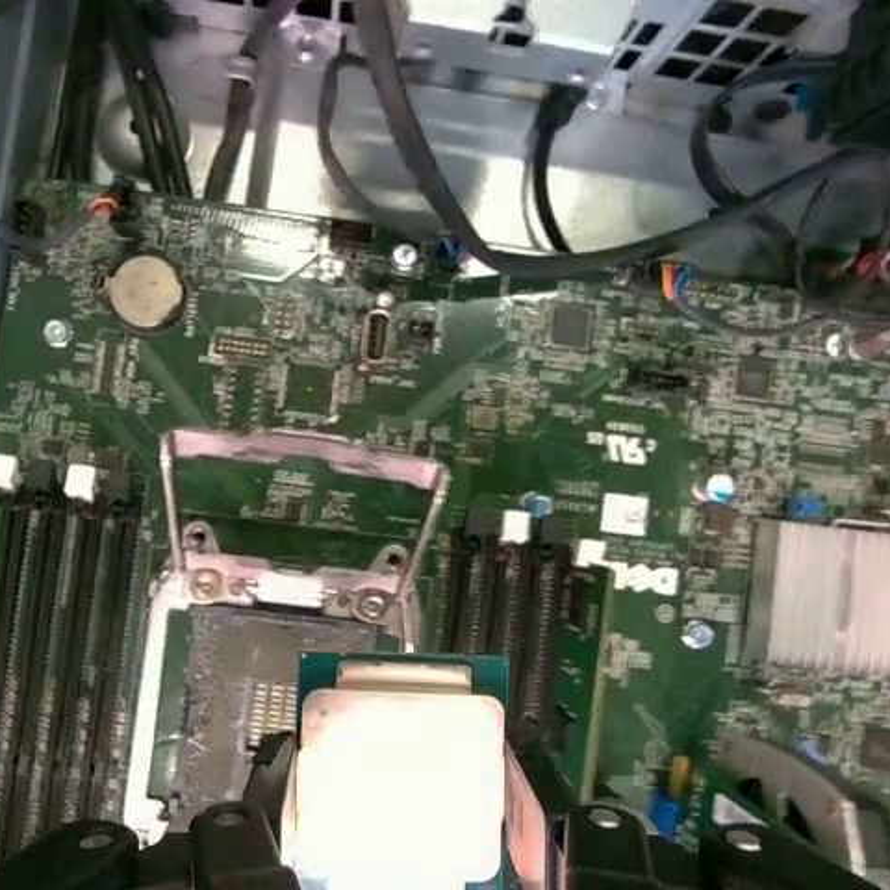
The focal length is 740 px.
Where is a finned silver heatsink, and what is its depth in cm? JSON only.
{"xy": [829, 594], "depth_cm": 21.0}
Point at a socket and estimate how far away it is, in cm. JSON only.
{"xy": [234, 692], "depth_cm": 20.5}
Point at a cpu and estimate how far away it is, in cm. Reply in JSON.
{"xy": [390, 781], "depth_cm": 14.9}
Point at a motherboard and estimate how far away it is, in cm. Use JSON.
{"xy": [327, 371], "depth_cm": 21.3}
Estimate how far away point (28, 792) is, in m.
0.201
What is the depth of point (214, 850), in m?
0.096
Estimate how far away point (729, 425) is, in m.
0.221
